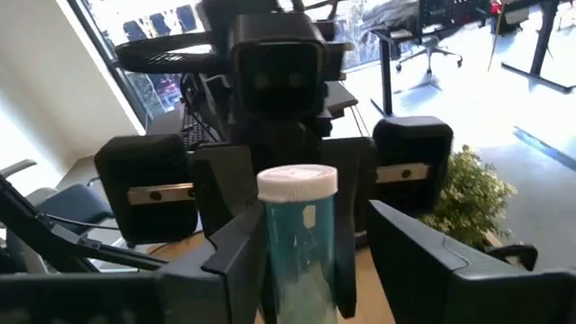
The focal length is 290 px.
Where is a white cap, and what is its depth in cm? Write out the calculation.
Location: (299, 183)
Opposite edges: (257, 186), (337, 180)
Apparent size = sqrt((337 - 257)^2 + (186 - 180)^2) = 80 px
Real size ≈ 2.6 cm
Distance from the camera = focal length * real size / apparent size = 290 * 2.6 / 80 = 9.4 cm
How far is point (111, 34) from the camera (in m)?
2.715
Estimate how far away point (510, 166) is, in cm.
186.3
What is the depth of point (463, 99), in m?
2.617
